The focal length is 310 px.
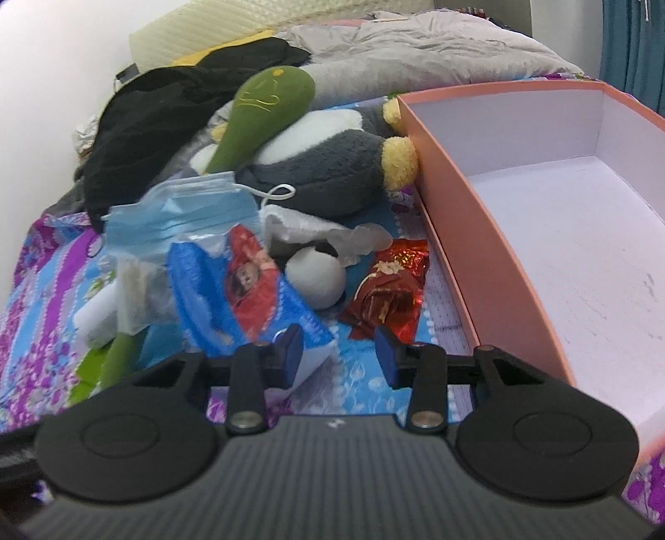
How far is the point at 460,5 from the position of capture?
1.323m

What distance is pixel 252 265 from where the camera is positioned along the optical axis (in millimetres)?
242

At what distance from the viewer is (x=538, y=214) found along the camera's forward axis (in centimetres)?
28.4

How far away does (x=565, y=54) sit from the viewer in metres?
1.196

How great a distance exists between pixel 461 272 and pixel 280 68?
30.7 cm

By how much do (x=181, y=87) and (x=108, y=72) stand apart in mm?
1675

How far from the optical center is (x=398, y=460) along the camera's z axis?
0.045 metres

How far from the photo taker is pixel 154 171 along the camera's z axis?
1.671ft

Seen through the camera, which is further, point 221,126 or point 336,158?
point 221,126

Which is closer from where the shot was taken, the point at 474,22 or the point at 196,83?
the point at 196,83

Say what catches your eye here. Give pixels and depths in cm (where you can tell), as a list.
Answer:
- white ball (316, 278): 25.1 cm
- grey-and-white plush (320, 166): 27.0 cm
- grey quilt (416, 46)

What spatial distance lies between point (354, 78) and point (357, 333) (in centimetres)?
45.9

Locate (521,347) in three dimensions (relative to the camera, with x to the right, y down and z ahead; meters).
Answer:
(0.083, 0.041, 0.118)

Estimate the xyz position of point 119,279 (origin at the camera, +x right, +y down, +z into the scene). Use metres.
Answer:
(-0.209, 0.021, 0.243)

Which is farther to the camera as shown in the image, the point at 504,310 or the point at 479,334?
the point at 479,334

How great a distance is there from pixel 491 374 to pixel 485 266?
0.316 feet

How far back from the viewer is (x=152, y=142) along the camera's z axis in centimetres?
47.1

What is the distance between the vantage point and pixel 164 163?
1.687 feet
